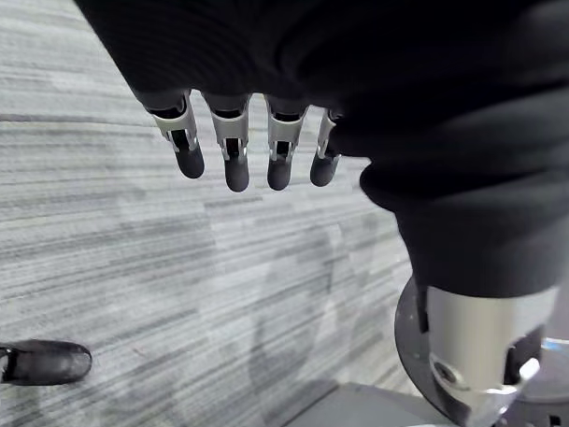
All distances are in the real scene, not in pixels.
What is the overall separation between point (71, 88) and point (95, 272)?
34.8 centimetres

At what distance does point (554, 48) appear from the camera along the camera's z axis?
0.037m

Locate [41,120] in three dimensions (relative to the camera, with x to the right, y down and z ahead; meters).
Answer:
(-0.426, -0.163, 0.516)

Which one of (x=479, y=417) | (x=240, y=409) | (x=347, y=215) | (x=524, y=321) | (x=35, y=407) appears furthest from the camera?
(x=347, y=215)

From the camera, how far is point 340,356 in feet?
2.408

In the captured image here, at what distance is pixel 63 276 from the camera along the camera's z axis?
48.2cm

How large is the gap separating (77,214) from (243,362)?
43.1 centimetres

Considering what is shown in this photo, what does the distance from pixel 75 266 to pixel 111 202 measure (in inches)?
5.03

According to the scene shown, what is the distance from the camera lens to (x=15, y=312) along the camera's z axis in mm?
442

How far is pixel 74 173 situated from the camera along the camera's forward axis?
0.524 metres

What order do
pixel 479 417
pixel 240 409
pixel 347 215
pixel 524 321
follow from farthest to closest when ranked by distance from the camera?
pixel 347 215 → pixel 240 409 → pixel 479 417 → pixel 524 321

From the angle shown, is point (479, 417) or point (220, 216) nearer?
point (479, 417)

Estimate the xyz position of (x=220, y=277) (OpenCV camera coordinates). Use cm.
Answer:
(-13.9, 14.0, 61.8)

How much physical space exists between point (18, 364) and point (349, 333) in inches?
27.05

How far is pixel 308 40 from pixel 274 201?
27.62 inches

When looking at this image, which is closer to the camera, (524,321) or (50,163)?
(524,321)

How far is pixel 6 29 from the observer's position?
1.683ft

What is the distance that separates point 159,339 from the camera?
0.530m

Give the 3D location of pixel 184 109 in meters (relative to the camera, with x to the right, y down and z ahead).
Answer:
(-0.046, -0.047, 0.133)

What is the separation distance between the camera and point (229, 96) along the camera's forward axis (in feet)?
0.279

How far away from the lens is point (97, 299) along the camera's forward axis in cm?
49.8

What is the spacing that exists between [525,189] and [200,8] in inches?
2.56

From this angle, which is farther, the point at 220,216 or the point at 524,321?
the point at 220,216
